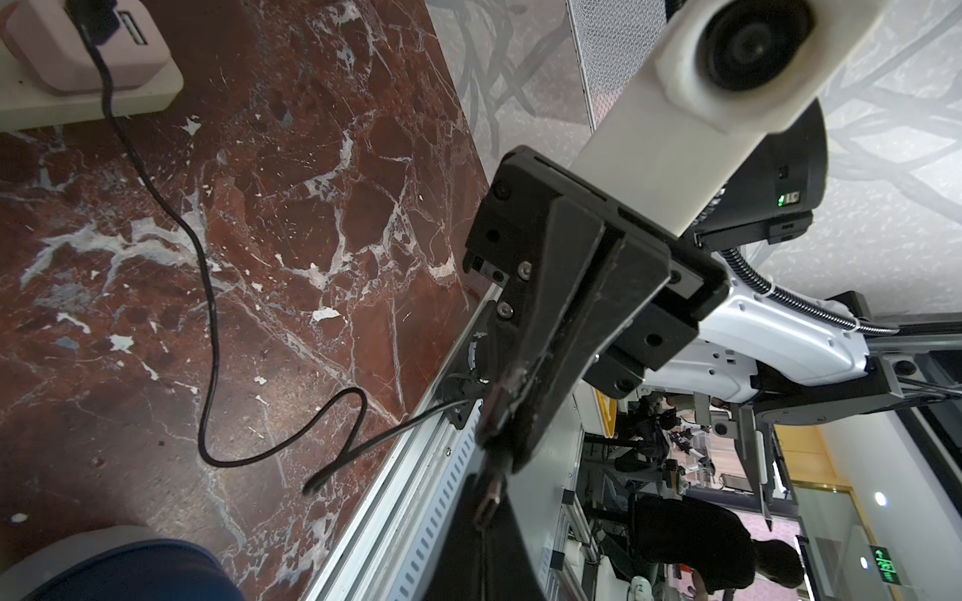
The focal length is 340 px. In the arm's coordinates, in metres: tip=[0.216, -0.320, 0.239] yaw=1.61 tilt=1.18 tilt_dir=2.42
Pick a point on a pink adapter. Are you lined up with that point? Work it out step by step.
Pink adapter: at (123, 62)
Spot straight below the gripper: (168, 441)
Error right in the picture ≈ -0.071 m
Error up in the picture ≈ 0.162 m
Picture right, in the arm's axes = (cos(yaw), sin(yaw)) = (cos(1.61), sin(1.61)) = (-0.039, 0.999)
Picture up, in the arm's axes = (-sin(yaw), cos(yaw)) = (-0.999, -0.039)
Move = error right · picture right + error up · picture up = -0.071 · (-0.039, 0.999) + 0.162 · (-0.999, -0.039) = (-0.159, -0.077) m
Target = tip + move = (0.216, -0.320) + (-0.159, -0.077) = (0.057, -0.397) m
Length of the move = √((-0.159)² + (-0.077)²) = 0.177 m
Lined up (within 0.02 m)? 0.177 ≥ 0.02, so no
